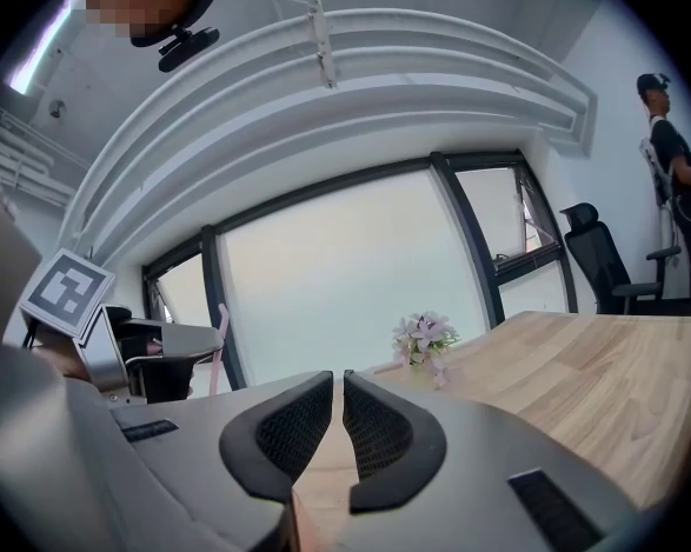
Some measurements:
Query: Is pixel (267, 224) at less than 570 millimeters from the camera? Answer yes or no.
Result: No.
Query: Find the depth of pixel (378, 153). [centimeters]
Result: Pixel (378, 153) sits about 91.4 centimeters away.
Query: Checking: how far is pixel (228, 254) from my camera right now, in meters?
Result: Approximately 1.086 meters.
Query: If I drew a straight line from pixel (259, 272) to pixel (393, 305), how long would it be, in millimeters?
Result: Somewhere around 840 millimeters.
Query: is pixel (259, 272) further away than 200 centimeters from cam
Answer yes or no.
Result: No.
